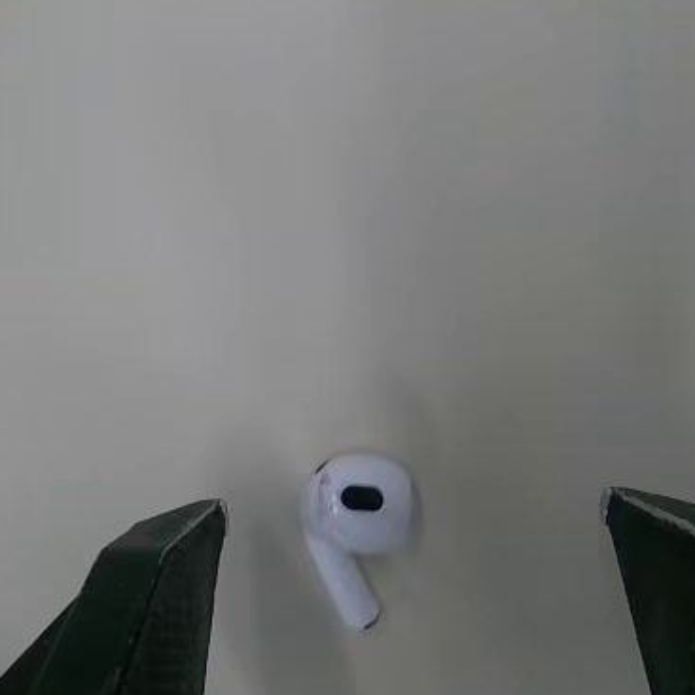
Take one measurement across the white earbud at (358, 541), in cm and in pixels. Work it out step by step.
Real span ≈ 1.5 cm
Edges: (305, 541), (404, 541)
Apparent span = 404 - 305 = 99 px
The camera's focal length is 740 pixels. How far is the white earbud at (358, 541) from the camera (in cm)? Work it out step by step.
Depth = focal length * real span / apparent span = 740 * 1.5 / 99 = 11.2 cm
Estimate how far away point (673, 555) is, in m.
0.082
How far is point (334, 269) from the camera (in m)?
0.108
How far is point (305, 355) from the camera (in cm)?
11.1
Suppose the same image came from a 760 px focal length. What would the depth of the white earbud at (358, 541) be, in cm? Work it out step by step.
Depth = focal length * real span / apparent span = 760 * 1.5 / 99 = 11.5 cm
